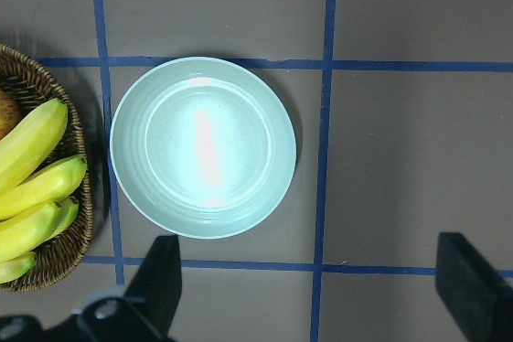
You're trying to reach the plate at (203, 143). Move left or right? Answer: For the plate at (203, 143), it's left.
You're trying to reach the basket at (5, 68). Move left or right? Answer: For the basket at (5, 68), it's left.
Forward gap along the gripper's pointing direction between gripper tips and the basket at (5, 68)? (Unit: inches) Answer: I'd say 11.7 in.
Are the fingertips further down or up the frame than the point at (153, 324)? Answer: In the frame, the fingertips appear further up.
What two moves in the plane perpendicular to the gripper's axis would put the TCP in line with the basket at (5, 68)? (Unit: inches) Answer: It's 12.0 in to the left and 2.1 in up in the gripper's frame.
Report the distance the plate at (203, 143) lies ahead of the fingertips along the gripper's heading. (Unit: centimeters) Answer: 30.7 cm from the fingertips.
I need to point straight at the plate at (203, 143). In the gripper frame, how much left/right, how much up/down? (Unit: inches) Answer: In the tool frame, pointing the fingers straight at the plate at (203, 143) calls for a shift of 3.9 in to the left and 1.1 in down.
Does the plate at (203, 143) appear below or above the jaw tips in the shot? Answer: The plate at (203, 143) appears above the jaw tips in the shot.
